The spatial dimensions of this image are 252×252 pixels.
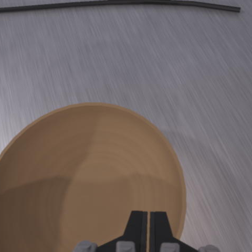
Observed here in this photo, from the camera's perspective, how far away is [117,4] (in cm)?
31.5

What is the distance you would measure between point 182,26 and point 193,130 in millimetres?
135

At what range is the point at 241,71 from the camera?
0.254 meters

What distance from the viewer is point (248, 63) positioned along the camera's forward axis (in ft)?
0.841

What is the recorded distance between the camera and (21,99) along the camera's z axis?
280mm

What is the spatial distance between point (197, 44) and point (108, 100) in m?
0.121

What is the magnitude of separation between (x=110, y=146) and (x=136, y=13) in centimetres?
17.7

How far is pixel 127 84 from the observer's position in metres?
0.268

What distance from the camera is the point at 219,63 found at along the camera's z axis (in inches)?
10.29

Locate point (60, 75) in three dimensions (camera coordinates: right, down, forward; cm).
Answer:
(-7.4, -5.8, 28.5)

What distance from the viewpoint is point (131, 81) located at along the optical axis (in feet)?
0.881

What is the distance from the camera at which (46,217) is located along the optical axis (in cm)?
22.1

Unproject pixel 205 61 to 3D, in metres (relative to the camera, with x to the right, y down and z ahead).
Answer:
(0.089, -0.072, 0.265)

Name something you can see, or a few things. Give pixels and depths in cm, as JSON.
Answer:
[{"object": "bowl", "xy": [79, 181], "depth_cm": 23.1}]
